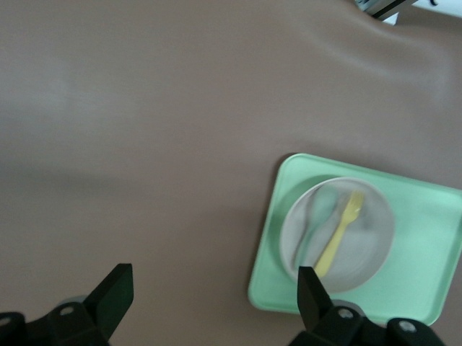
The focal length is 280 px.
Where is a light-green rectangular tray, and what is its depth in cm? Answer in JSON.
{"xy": [409, 287], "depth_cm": 51.1}
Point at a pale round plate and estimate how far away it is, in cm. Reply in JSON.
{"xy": [364, 246], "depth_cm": 46.9}
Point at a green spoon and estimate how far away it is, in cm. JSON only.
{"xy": [323, 202], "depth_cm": 44.5}
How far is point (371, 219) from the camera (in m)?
0.463
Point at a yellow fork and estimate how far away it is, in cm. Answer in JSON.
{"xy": [354, 207], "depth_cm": 45.4}
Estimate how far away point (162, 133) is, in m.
0.407
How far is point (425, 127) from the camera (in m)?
0.473
